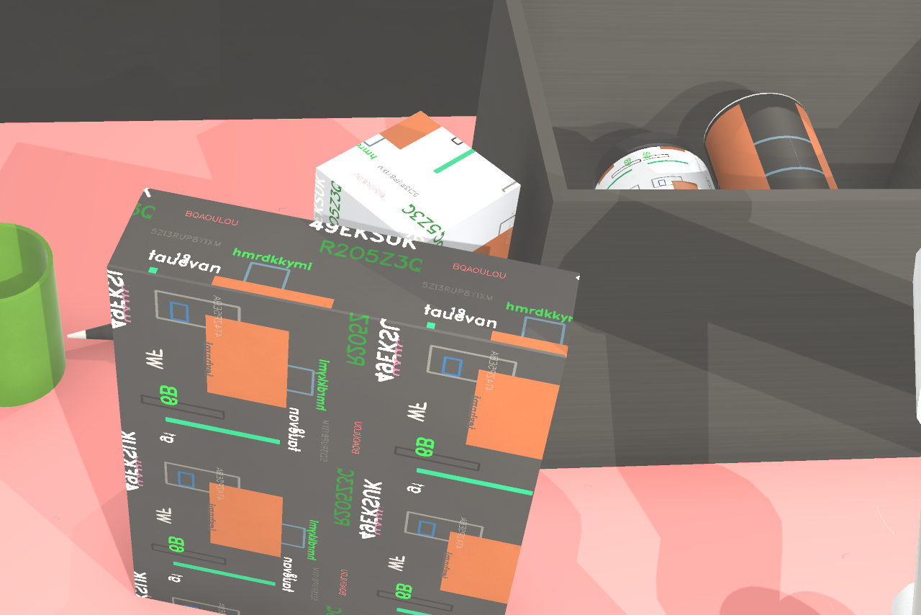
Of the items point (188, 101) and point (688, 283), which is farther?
point (188, 101)

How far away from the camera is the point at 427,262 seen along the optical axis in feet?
2.152

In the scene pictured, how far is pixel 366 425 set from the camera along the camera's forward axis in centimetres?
68.1

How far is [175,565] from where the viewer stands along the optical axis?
2.592 feet

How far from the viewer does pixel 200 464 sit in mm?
723

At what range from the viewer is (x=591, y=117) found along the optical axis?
0.962 metres

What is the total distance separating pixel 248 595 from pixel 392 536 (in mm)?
108

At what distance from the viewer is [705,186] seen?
0.900 m

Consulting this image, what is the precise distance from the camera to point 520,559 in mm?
862

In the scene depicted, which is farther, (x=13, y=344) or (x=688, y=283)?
(x=13, y=344)

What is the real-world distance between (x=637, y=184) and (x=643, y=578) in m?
0.231

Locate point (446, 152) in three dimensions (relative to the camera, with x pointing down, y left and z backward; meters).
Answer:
(-0.080, 0.007, -0.780)

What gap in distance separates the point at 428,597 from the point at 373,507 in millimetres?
75

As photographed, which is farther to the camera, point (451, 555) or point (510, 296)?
point (451, 555)

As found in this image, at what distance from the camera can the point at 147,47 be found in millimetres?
2152

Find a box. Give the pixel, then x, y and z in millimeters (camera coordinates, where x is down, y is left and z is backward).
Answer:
[327, 412], at (47, 60, -679)

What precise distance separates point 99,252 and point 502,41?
0.313 metres

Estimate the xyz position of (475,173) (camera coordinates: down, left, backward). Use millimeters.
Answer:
(-68, -8, -771)
